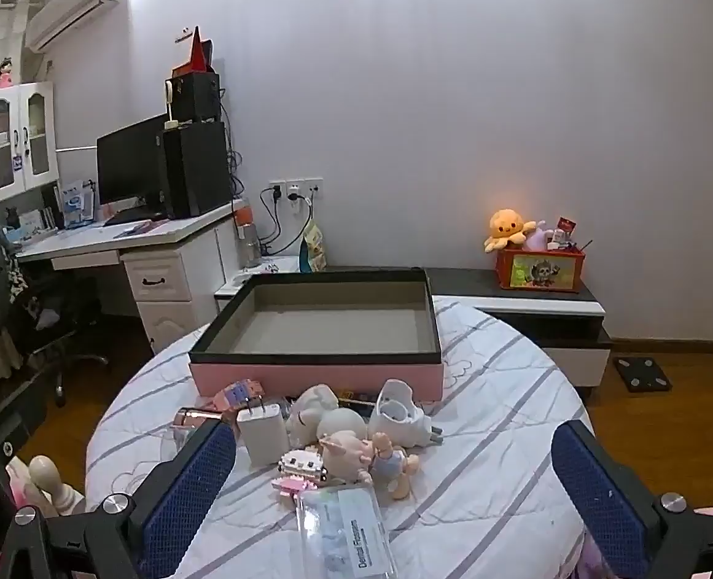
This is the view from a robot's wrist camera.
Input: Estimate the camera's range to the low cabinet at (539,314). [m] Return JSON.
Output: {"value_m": 1.207}
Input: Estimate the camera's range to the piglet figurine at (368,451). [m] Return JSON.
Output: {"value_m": 0.272}
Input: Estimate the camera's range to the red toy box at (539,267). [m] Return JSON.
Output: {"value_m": 1.308}
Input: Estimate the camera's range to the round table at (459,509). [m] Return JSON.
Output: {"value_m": 0.253}
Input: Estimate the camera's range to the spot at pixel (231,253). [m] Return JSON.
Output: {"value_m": 1.564}
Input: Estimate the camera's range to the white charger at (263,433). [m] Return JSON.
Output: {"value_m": 0.314}
